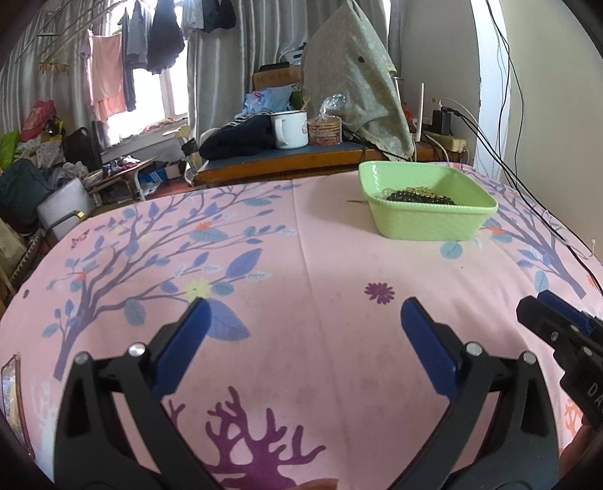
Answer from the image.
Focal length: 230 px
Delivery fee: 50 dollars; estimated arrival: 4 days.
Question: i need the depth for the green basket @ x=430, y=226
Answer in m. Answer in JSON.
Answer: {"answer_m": 0.229}

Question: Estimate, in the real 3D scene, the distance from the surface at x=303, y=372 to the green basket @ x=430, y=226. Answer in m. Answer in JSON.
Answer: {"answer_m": 0.196}

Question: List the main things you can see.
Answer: There is a green basket with dark items in it, a white mug, hanging clothes, curtains, black cables, a phone and a wooden bench with things piled on it.

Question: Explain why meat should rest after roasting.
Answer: Resting lets the juices settle back into the meat, so less runs out when it is sliced.

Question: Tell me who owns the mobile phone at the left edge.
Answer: I can't tell who owns the phone from a photo.

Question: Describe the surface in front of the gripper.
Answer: A pink cloth with tree and flower patterns

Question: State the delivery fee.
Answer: 50 dollars

